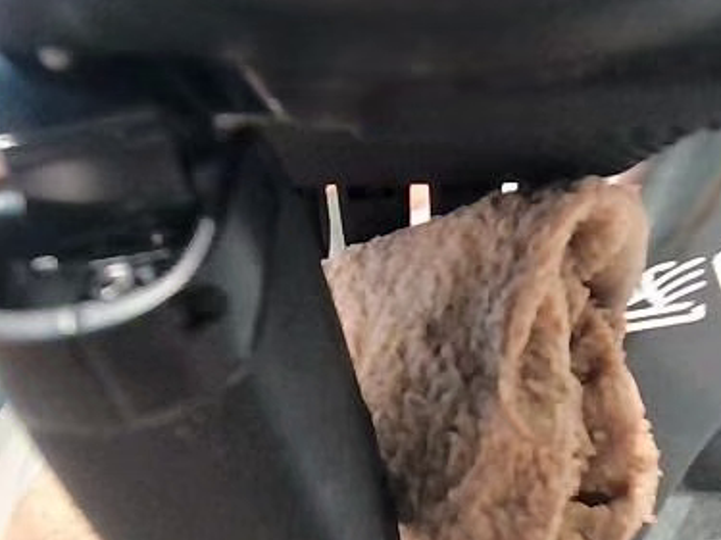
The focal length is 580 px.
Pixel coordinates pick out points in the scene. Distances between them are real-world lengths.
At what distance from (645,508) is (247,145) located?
6.8 cm

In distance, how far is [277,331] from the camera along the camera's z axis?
0.218 ft

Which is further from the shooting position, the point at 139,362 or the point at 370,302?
the point at 370,302

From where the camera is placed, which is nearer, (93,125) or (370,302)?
(93,125)

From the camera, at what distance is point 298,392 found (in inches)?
2.73

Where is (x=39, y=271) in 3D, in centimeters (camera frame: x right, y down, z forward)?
(-3.2, 0.1, 6.1)

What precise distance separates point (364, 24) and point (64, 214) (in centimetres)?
3.5

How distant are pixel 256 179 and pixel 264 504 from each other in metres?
0.04

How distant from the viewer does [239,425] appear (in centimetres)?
6.6

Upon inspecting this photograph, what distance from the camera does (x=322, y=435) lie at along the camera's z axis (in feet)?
0.24

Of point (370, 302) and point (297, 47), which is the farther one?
point (370, 302)

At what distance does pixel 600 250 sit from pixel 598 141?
0.64 inches

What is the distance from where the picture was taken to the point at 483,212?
8.0 centimetres

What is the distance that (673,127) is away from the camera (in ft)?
0.20

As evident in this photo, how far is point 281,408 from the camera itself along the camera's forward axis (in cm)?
6.7

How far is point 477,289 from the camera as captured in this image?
79 millimetres

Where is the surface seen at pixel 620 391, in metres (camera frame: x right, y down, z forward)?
(0.035, 0.016, 0.075)
